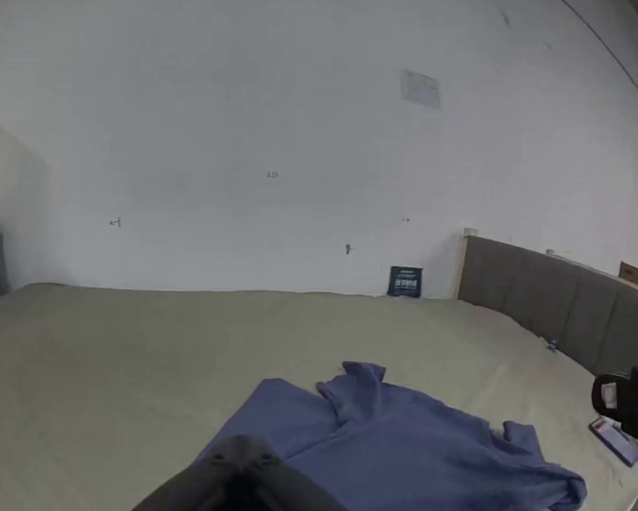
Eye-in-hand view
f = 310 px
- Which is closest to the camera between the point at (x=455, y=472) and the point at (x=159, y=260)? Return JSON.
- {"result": "point at (x=455, y=472)"}
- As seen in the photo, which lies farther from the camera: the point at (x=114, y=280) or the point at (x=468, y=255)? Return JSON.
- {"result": "point at (x=468, y=255)"}
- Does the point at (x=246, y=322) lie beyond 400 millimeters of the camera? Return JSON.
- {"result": true}
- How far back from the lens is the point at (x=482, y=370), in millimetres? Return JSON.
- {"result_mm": 683}
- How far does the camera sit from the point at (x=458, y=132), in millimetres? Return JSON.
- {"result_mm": 1390}
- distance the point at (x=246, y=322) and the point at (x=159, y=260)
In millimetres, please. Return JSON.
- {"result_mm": 557}
